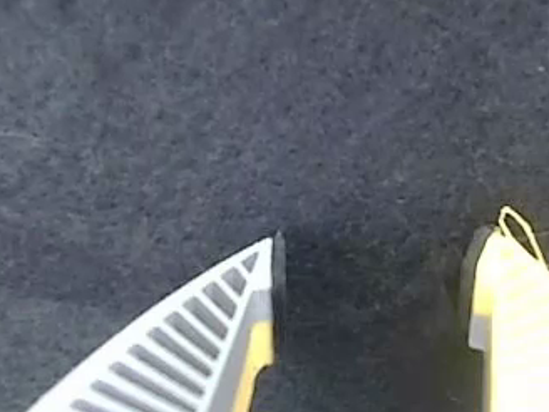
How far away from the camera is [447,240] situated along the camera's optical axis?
11.7cm

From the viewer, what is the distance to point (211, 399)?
9.3 centimetres

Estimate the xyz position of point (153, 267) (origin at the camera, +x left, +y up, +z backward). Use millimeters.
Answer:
(19, -10, -124)

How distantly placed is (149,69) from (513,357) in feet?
0.210

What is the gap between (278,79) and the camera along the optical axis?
11.0 centimetres

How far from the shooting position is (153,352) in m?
0.100

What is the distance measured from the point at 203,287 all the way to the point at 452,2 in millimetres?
53

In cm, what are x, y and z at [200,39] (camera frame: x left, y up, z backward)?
(1.1, 2.4, -10.9)

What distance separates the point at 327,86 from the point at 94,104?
1.38 inches

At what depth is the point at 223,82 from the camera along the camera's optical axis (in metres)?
0.111

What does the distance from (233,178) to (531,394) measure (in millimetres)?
53

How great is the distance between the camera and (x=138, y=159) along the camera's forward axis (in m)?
0.117

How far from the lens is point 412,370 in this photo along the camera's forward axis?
0.126 metres

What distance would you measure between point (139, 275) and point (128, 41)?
38mm

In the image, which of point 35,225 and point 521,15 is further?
point 35,225

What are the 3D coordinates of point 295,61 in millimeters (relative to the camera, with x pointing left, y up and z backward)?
(-3, 21, -109)

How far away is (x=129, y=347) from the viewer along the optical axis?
100 millimetres

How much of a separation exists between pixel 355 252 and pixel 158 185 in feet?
0.106

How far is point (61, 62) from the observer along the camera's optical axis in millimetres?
113
